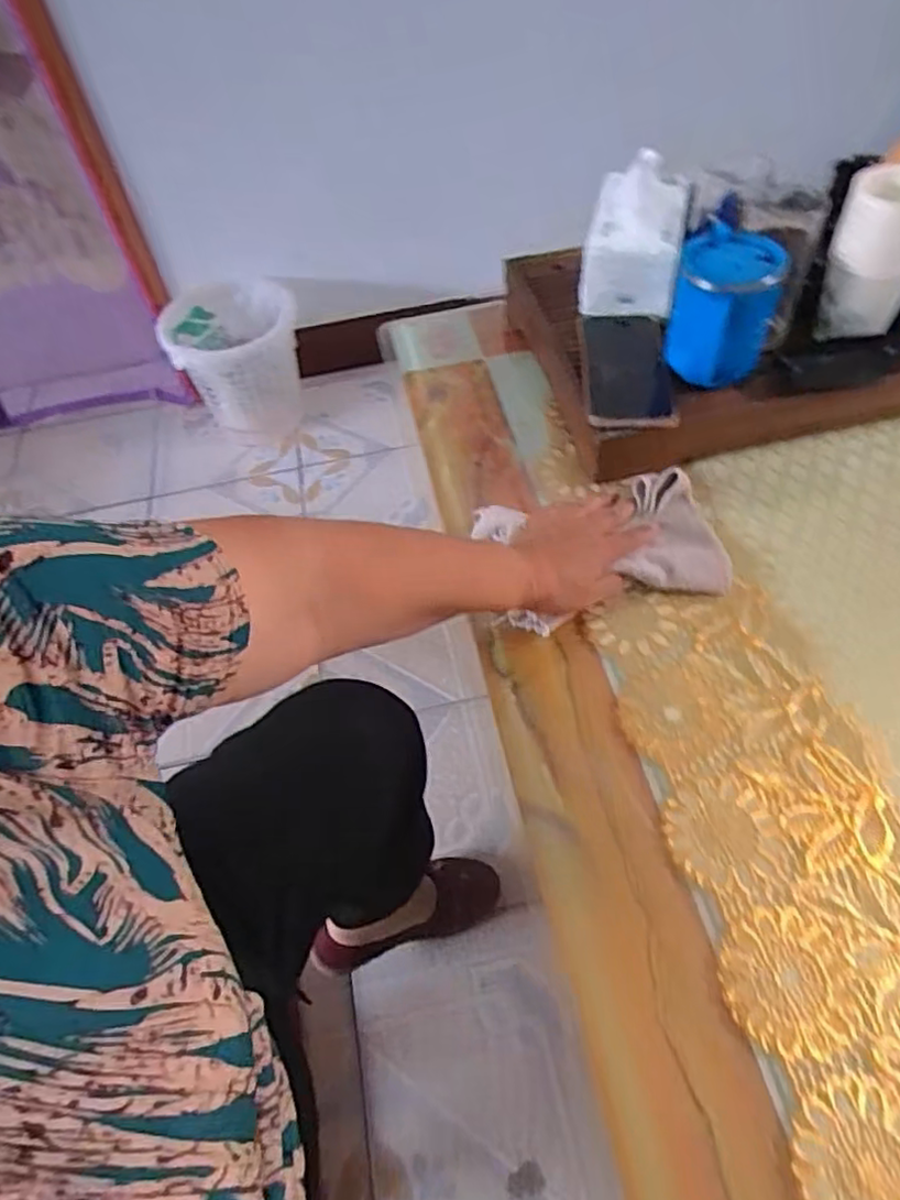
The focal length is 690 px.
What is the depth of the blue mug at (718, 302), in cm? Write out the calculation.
Edges: (746, 230), (693, 388)
Physical span ~ 14.8 cm
Span in pixels = sqrt((746 - 693)**2 + (388 - 230)**2) = 167 px
Distance from the camera = focal length * physical span / span in pixels = 690 * 14.8 / 167 = 61.1 cm
